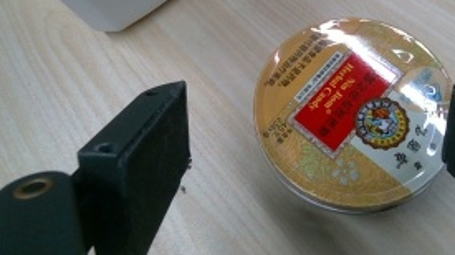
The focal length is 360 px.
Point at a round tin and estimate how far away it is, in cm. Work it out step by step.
Position in the image: (353, 95)
Edge pixels: (339, 211), (361, 18)
Size in the image = √((361 - 339)² + (211 - 18)²) = 194 px
True size ≈ 7.1 cm
Distance = focal length × true size / size in the image = 360 × 7.1 / 194 = 13.2 cm
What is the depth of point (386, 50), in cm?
13.3
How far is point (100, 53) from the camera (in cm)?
17.3
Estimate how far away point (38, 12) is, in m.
0.189
